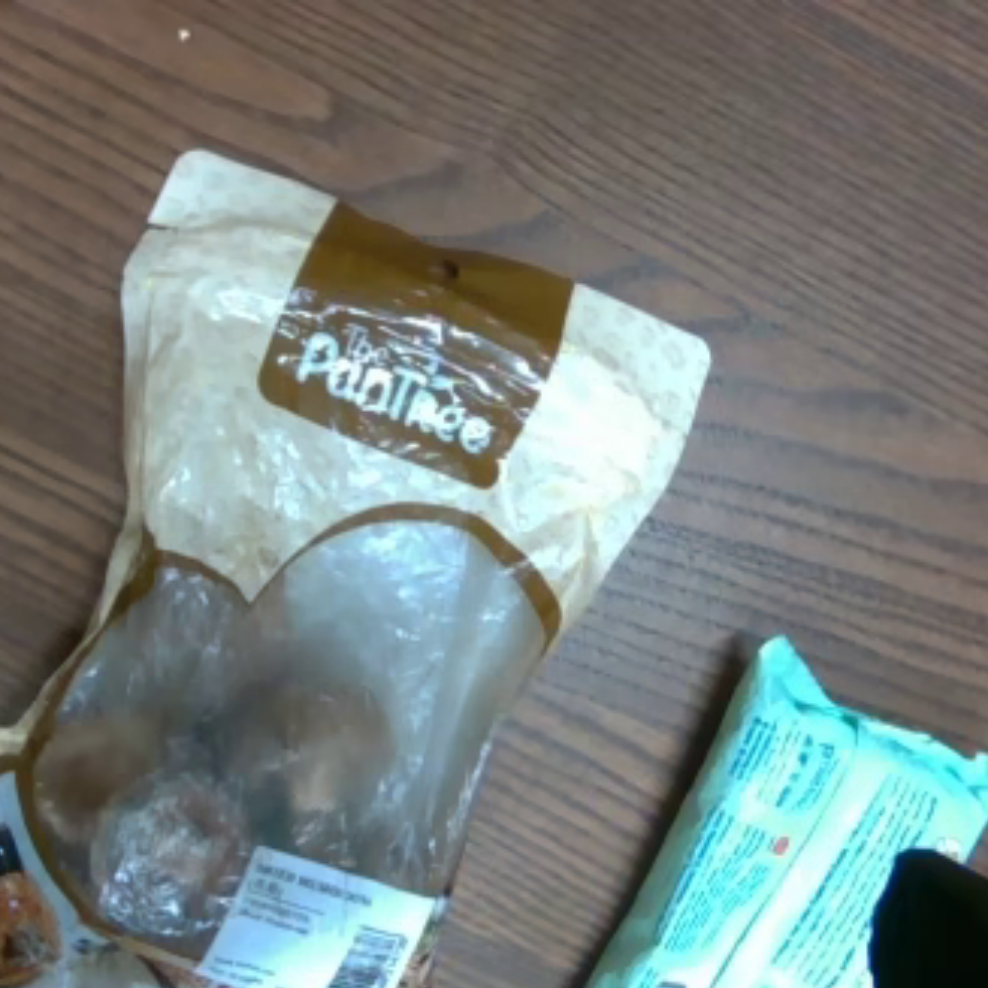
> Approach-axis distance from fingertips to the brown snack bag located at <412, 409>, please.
About 17.1 cm.
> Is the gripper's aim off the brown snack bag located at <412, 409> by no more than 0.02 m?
Yes.
